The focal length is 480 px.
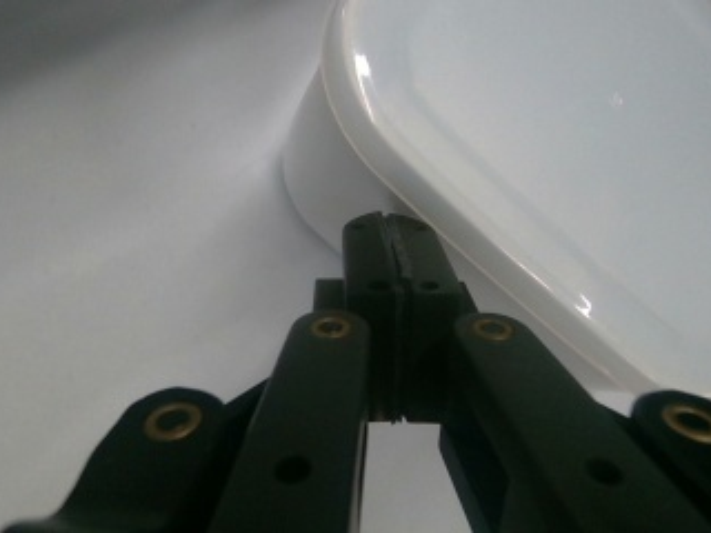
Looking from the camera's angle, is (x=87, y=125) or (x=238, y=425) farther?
(x=87, y=125)

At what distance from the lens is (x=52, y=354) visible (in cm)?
11.3

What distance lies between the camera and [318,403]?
61 mm

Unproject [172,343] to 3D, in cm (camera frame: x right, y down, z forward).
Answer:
(-4.7, 2.0, 12.4)

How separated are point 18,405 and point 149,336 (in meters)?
0.031

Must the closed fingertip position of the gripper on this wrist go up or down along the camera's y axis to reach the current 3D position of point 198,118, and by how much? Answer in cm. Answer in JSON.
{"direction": "up", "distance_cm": 4.5}

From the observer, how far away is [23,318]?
0.370 ft

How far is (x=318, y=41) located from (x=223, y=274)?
8.5 cm

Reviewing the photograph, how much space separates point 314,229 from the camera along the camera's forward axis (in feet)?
0.471

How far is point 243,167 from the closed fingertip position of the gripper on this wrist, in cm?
6.0

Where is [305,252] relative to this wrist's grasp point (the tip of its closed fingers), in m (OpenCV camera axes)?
(-0.024, -0.006, 0.031)

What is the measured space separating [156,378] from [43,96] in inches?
3.12

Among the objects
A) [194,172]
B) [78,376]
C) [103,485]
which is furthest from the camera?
[194,172]

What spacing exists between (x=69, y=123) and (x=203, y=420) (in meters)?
0.103

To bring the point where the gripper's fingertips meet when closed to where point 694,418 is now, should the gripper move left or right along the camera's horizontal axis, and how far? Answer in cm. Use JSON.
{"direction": "right", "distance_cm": 3.5}

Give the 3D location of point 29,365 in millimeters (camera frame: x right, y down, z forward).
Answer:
(-76, 23, 111)

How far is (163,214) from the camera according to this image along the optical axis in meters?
0.130

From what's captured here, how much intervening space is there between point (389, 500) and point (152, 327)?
0.267 ft

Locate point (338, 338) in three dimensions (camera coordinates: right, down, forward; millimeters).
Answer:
(-3, 11, 74)

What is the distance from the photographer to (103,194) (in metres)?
0.125

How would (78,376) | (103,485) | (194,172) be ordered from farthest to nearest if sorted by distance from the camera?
(194,172), (78,376), (103,485)

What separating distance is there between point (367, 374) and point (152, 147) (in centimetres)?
9.8

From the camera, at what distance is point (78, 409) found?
11.3cm

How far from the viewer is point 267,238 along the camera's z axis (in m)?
0.139

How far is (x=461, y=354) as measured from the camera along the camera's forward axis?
0.244ft

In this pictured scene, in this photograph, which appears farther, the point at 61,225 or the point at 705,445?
the point at 61,225

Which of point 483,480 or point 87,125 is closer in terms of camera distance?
point 483,480
